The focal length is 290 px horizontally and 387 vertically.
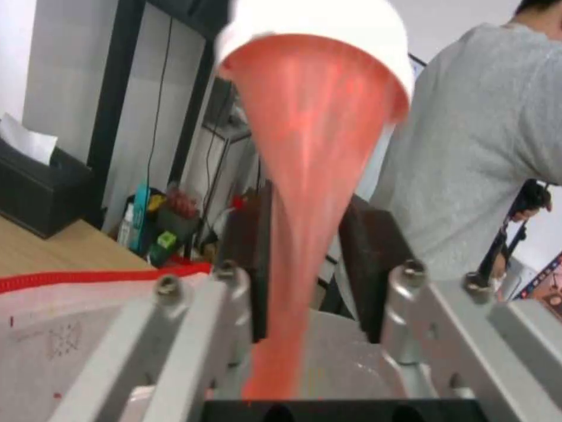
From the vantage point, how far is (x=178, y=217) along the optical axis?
114.5 centimetres

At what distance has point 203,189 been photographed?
1645mm

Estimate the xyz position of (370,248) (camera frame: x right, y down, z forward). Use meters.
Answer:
(0.030, 0.009, 0.096)

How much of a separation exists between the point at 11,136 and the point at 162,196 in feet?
2.038

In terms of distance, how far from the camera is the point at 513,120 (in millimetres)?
547

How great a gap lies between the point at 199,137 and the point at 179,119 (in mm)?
351

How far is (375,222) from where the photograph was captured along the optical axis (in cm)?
10.6

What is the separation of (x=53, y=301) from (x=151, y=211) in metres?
0.983

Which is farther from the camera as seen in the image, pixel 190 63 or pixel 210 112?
pixel 210 112

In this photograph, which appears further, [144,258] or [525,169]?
[144,258]

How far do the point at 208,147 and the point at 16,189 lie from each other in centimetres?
108.5

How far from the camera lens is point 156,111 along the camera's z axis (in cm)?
106.5

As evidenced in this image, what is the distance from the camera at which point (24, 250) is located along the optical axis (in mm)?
532

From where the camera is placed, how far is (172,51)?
100.5cm

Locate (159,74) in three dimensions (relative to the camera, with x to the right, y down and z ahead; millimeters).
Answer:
(-428, -360, 1006)

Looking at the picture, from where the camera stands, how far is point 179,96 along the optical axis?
115.5 cm

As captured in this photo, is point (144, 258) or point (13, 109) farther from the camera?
point (144, 258)

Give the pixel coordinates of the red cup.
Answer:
(310, 147)
